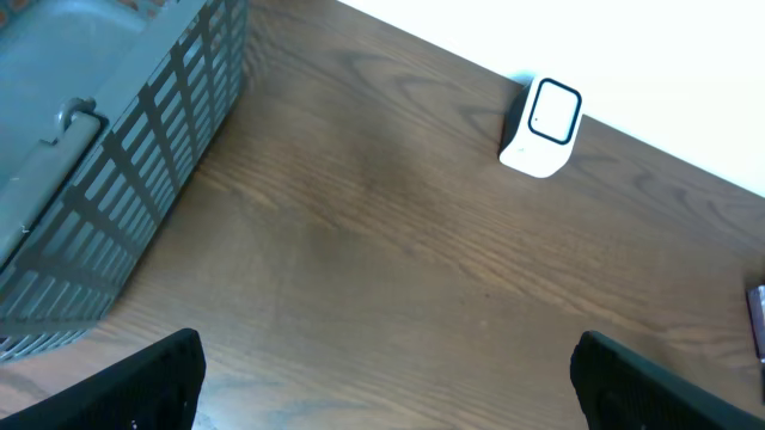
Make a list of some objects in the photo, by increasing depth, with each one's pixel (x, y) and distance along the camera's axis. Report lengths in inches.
1. gray plastic handle: [24, 196]; 7.2 in
2. gray plastic basket: [108, 108]; 8.6 in

